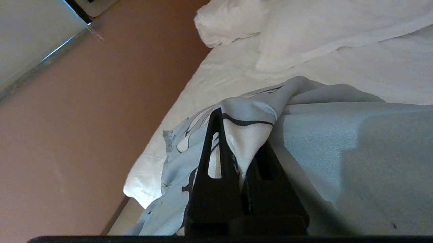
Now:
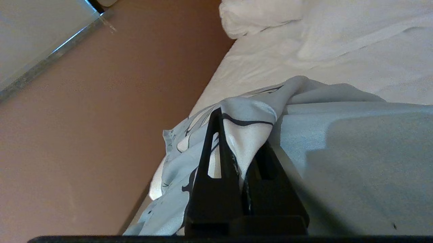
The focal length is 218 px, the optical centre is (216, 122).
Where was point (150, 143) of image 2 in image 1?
[137, 144]
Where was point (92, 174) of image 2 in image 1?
[79, 174]
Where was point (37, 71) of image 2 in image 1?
[27, 78]
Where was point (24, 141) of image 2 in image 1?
[15, 143]
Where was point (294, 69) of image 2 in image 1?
[251, 80]
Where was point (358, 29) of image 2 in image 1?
[302, 45]
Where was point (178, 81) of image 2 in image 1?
[165, 85]
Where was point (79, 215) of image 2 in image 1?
[67, 211]
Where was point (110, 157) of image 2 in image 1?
[97, 157]
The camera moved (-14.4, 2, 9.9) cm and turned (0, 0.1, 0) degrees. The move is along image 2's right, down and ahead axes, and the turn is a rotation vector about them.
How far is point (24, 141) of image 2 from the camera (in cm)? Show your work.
Same point in image 1: (15, 143)
Lens distortion: small
Without the rotation = (15, 143) rotated by (0, -0.1, 0) degrees = (14, 143)
Shift in x = 14 - 24 = -10 px
Pixels from centre = 14 - 216 = -202 px
Depth = (focal length * move right - pixels from centre * move ahead) / shift = (218 * (-14.4) - (-202) * 9.9) / (-10) = (-3139.2 - (-1999.8)) / (-10) = -1139.4 / (-10) = 113.9 cm
